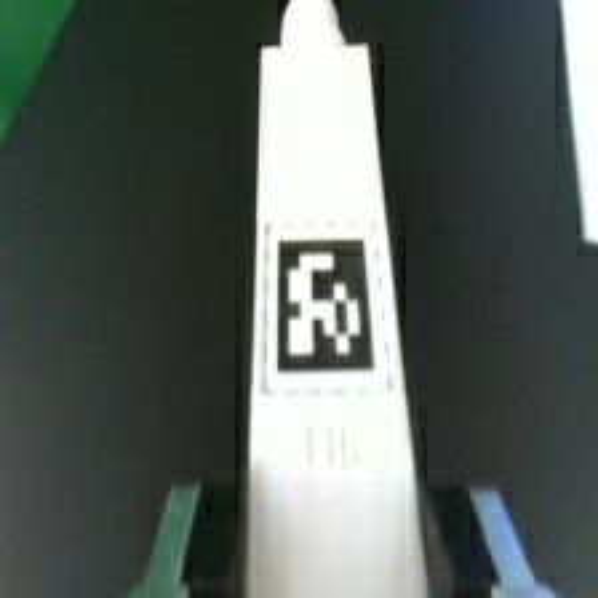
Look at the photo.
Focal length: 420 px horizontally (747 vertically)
The camera sees the point at 471,415 at a depth of 14.0 cm.
From the lens, the point at 543,345 is about 14.9 cm away.
The point at 182,257 has a depth from the camera of 16.6 cm.
A straight line from the point at 471,415 to the point at 543,345 would be 3.2 cm long.
A straight line from the point at 105,150 to the point at 198,308 would be 6.9 cm long.
